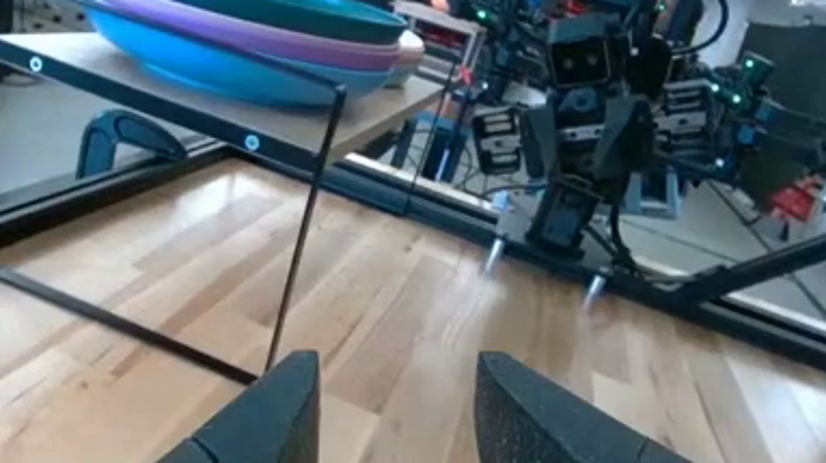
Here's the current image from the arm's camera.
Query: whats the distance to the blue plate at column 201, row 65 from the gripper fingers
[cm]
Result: 28.9cm
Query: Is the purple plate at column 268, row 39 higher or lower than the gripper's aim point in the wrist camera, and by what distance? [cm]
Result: 4.1cm up
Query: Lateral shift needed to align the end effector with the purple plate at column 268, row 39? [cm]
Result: 4.9cm to the left
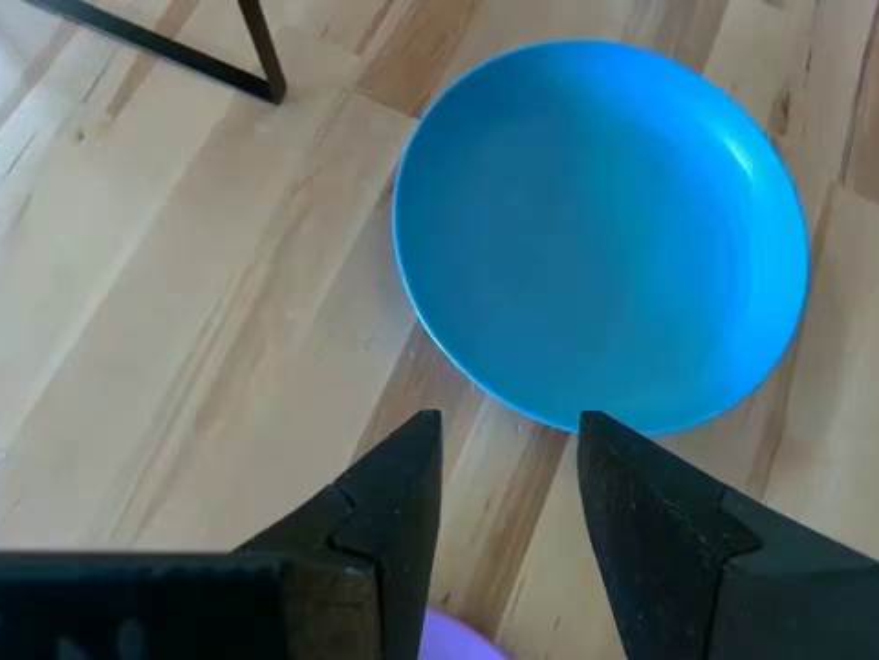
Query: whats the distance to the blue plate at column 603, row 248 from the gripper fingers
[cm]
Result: 21.0cm
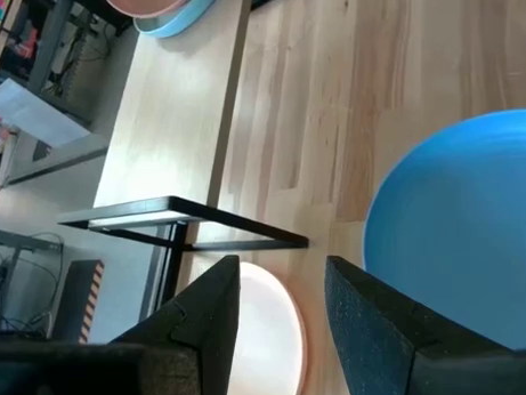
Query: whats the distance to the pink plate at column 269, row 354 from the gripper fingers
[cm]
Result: 30.2cm
